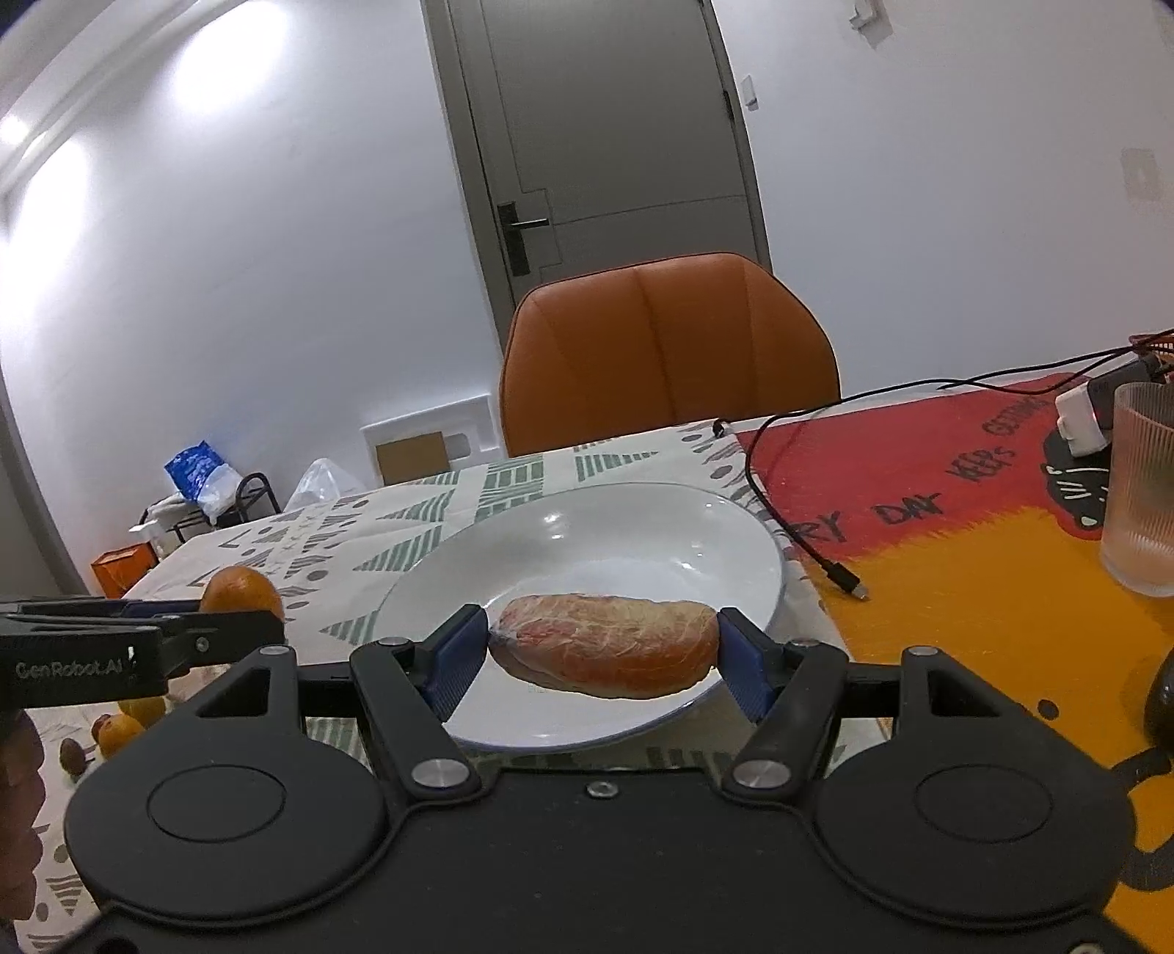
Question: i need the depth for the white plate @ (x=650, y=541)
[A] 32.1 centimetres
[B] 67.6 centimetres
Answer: [A]

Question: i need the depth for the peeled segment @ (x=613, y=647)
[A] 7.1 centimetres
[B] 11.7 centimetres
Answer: [B]

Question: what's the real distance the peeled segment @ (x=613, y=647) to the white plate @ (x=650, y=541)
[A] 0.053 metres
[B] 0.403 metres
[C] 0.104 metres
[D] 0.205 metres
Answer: [D]

